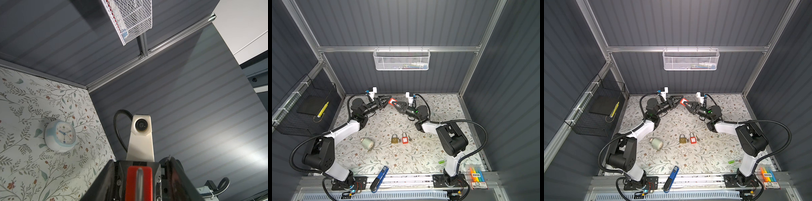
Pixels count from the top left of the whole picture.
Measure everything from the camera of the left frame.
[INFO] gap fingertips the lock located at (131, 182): 0.5 in
